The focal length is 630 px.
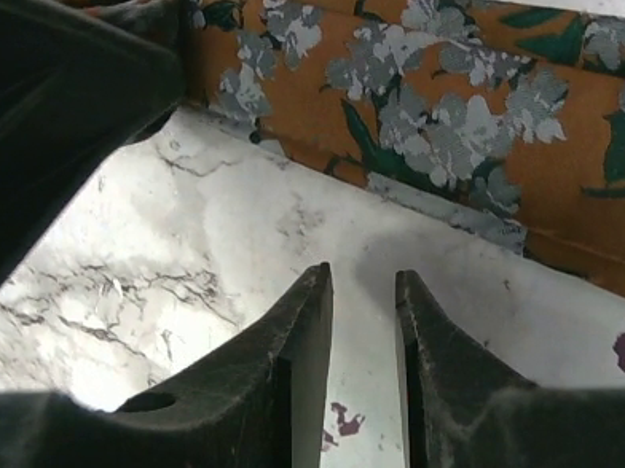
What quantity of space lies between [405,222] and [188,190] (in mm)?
74

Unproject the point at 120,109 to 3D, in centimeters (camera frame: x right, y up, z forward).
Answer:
(-4.1, 2.7, 14.0)

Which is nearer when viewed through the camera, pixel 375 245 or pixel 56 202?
pixel 56 202

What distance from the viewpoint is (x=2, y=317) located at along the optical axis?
27.1cm

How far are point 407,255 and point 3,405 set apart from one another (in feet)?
0.393

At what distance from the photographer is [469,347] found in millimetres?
95

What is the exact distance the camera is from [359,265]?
0.160m

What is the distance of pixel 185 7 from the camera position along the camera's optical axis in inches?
6.45

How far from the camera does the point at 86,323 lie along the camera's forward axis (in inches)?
9.28

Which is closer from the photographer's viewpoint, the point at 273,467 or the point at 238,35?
the point at 273,467

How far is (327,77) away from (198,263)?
0.080 meters

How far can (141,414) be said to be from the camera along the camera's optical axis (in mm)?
70

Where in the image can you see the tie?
(509, 136)

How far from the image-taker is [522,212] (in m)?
0.119

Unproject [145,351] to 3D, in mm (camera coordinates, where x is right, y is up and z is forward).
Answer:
(-55, -39, 218)

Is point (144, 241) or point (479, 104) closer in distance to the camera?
point (479, 104)

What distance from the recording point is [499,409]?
0.128ft

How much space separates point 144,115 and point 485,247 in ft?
0.272
